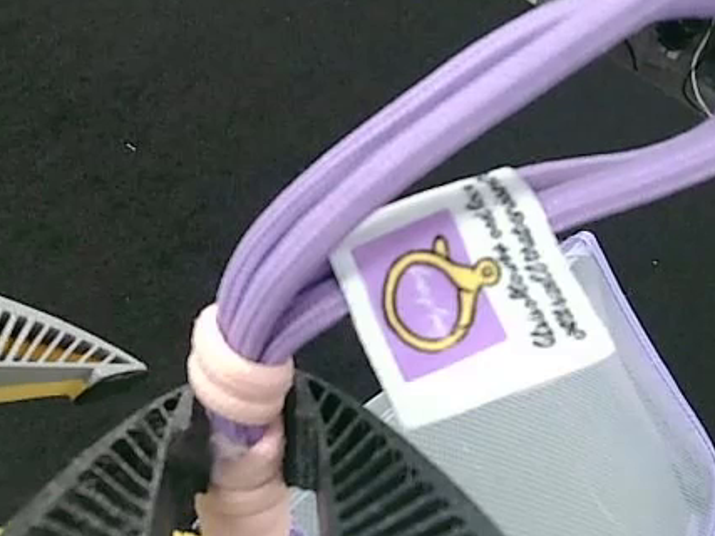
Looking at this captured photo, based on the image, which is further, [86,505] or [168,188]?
[168,188]

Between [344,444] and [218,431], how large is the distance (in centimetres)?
2.3

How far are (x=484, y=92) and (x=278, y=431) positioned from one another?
0.063 m

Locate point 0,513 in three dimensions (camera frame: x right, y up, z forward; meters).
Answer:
(-0.119, -0.082, 0.242)

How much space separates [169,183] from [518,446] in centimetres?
18.1

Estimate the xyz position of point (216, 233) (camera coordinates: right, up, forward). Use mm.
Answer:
(-60, 15, 318)

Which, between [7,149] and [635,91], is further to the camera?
[635,91]

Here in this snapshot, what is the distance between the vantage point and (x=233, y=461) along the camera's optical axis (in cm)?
12.4

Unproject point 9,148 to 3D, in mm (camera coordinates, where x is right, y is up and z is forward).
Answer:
(-145, 50, 309)

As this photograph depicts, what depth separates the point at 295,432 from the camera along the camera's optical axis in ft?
0.398

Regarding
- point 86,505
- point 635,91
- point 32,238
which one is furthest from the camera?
point 635,91

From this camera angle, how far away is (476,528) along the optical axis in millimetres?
94

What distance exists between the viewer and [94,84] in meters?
0.337

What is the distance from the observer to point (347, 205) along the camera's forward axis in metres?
0.104

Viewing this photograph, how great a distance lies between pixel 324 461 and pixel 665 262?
31.8 centimetres

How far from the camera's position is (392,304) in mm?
107

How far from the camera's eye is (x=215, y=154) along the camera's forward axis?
33.8cm

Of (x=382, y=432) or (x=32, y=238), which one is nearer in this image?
(x=382, y=432)

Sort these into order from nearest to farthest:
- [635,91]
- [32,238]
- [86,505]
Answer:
[86,505], [32,238], [635,91]

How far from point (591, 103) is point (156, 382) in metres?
0.282

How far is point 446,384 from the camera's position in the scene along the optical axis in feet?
0.340

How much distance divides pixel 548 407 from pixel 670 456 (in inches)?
2.34

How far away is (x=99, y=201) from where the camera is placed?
1.014ft
